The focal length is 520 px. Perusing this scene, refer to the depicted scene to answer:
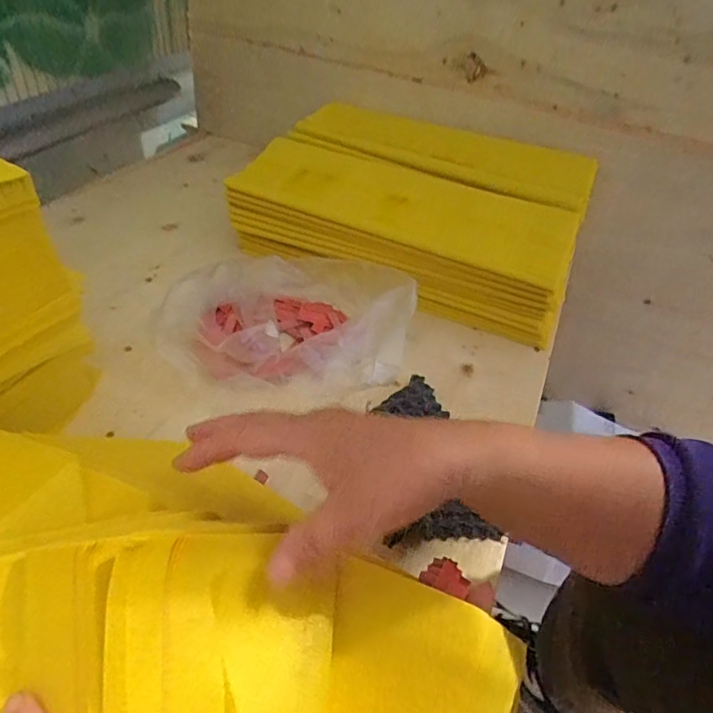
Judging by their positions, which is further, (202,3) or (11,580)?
(202,3)

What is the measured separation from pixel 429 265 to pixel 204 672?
40.9 centimetres

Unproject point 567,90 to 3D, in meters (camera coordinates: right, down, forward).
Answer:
(0.267, -0.338, 0.658)

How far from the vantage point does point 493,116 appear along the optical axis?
0.711m

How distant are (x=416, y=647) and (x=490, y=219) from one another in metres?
0.434

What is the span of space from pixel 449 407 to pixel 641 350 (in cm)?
48.7

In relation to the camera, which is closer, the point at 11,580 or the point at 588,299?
the point at 11,580

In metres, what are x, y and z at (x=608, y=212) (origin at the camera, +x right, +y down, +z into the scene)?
(0.341, -0.195, 0.704)

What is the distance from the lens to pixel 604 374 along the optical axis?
0.849 m

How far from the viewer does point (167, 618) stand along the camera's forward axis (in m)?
0.213

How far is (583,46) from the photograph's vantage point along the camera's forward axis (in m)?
0.622

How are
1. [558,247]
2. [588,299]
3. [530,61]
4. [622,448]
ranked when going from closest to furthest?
[622,448] → [558,247] → [530,61] → [588,299]

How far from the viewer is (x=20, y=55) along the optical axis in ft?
1.903

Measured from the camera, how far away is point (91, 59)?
2.227ft

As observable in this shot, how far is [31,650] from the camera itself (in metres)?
0.210

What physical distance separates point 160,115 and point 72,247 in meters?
0.401

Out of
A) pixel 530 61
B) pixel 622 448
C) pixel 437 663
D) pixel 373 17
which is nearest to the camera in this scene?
pixel 437 663

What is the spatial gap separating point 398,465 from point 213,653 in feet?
0.369

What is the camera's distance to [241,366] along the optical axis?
0.432 m

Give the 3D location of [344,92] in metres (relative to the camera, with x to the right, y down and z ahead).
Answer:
(-0.018, -0.399, 0.785)

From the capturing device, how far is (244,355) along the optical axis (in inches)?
16.76

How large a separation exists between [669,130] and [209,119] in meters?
0.705

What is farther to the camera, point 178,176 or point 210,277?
point 178,176
